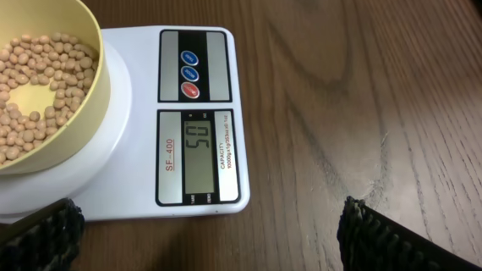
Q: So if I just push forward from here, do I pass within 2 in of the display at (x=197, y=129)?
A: Yes
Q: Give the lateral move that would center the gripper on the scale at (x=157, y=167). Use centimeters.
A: Left 3.7 cm
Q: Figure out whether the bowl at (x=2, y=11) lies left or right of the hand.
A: Left
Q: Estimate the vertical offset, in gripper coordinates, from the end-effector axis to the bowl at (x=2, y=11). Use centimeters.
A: Up 5.9 cm
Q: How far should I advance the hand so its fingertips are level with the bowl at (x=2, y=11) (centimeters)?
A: 12.0 cm
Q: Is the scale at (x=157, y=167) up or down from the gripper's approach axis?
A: Down
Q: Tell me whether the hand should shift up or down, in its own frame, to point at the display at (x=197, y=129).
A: Down
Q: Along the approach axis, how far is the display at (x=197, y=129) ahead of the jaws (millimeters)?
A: 106 mm
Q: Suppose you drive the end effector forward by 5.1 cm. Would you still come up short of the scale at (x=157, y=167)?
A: Yes
